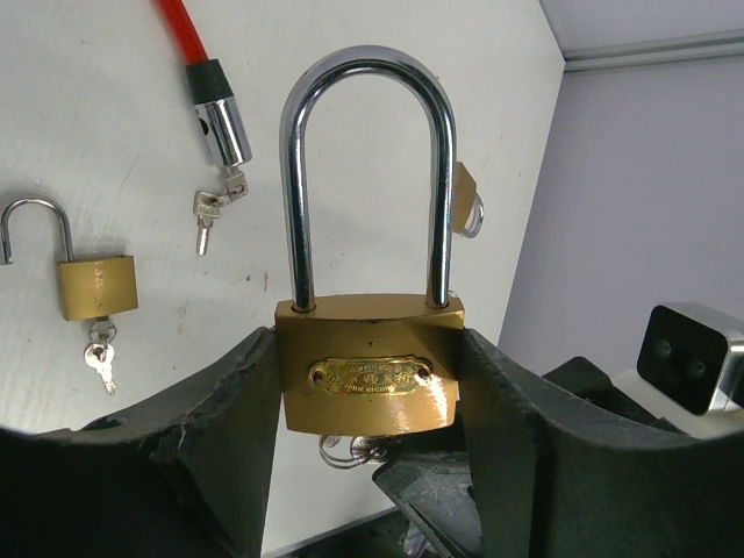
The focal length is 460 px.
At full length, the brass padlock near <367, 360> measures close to 11 cm.
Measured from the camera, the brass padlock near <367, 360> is 13 cm away.
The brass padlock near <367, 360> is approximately 5 cm in width.
